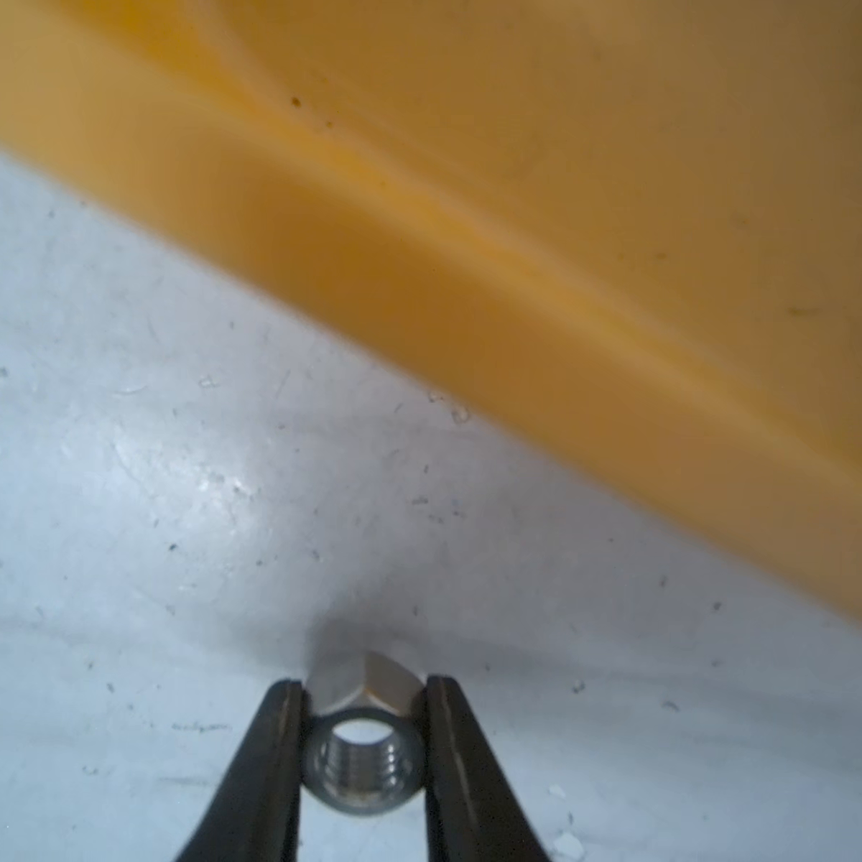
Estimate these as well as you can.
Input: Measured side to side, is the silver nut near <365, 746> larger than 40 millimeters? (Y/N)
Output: N
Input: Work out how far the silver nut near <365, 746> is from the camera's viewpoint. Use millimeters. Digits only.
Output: 89
